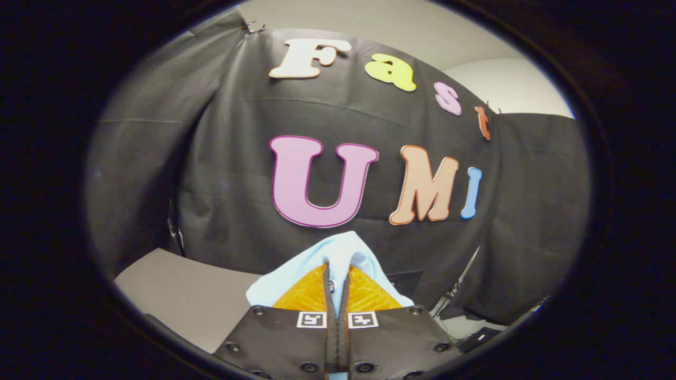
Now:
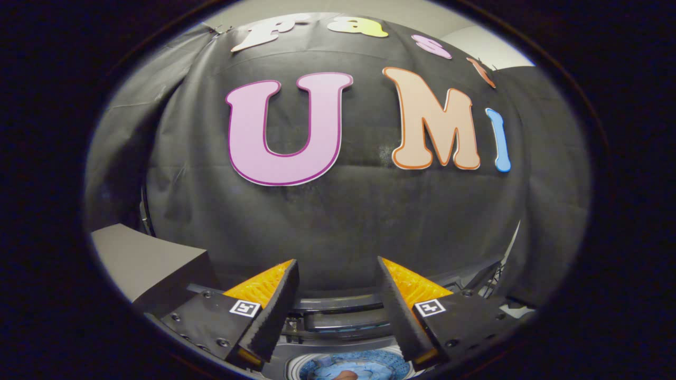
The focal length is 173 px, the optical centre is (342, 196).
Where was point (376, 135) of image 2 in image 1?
[382, 199]
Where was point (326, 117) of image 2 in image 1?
[354, 187]
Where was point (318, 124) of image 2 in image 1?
[348, 190]
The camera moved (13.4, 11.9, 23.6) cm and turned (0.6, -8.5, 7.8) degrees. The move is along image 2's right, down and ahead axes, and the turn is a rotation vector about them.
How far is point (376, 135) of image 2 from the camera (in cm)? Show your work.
Same point in image 1: (382, 199)
Lens distortion: too large to triangulate
Depth by eye ≈ 28.5 cm
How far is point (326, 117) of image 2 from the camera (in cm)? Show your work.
Same point in image 1: (354, 187)
Lens distortion: too large to triangulate
Depth by eye ≈ 27.0 cm
